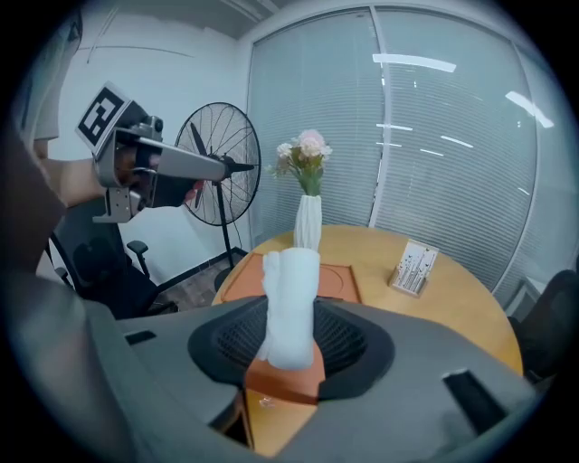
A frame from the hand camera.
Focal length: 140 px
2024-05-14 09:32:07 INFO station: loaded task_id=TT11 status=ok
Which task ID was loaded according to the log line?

The task ID loaded was TT11.

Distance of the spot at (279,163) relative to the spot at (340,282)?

approx. 0.316 m

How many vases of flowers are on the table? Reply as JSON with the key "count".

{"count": 1}

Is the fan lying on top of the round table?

No, it's on a stand.

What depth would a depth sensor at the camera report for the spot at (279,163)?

approx. 0.332 m

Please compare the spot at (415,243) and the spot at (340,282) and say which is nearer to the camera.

the spot at (340,282)

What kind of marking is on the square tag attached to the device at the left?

A black-and-white blocky square marker.

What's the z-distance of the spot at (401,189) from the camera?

approx. 0.608 m

